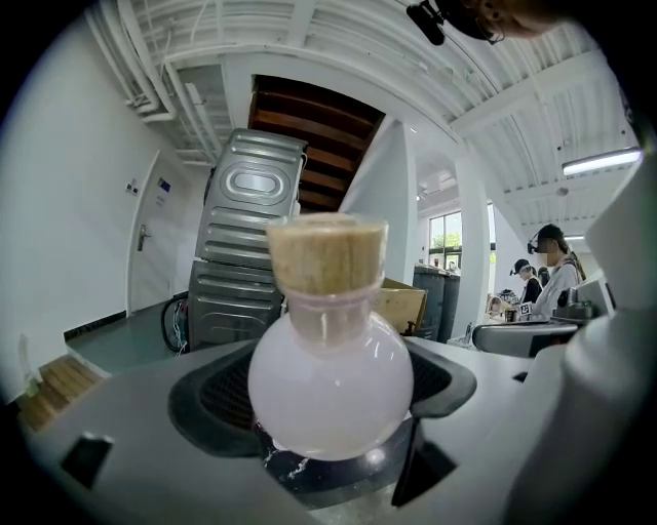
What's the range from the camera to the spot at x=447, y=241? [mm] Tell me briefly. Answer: Measured from the camera, the spot at x=447, y=241 is 3743 millimetres away.
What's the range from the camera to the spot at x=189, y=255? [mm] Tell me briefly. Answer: Measured from the camera, the spot at x=189, y=255 is 2410 millimetres away.
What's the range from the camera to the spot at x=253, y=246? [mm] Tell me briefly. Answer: Measured from the camera, the spot at x=253, y=246 is 752 millimetres away.
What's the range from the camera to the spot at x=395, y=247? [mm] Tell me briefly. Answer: Measured from the camera, the spot at x=395, y=247 is 1124 millimetres away.
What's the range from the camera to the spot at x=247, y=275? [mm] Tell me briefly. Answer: Measured from the camera, the spot at x=247, y=275 is 744 millimetres away.
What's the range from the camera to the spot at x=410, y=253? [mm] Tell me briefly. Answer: Measured from the camera, the spot at x=410, y=253 is 1024 millimetres away.
